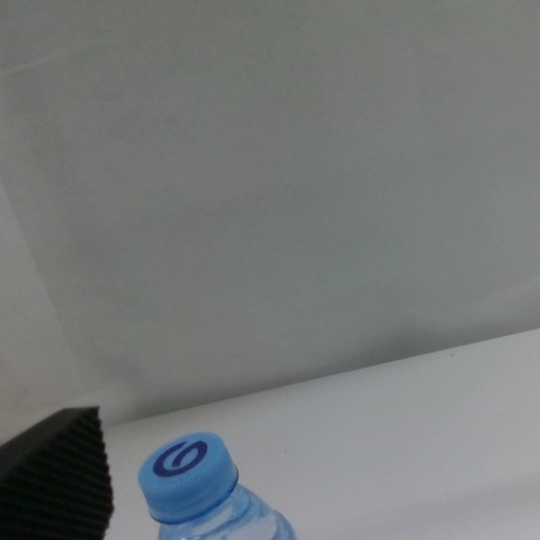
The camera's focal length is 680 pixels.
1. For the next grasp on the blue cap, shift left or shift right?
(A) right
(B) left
B
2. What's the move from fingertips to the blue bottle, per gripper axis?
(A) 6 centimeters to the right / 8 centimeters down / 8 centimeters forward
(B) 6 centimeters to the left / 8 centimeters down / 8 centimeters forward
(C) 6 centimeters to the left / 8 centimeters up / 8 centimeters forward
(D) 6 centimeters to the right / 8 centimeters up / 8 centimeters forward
B
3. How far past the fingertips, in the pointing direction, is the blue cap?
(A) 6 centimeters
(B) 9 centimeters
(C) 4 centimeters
B
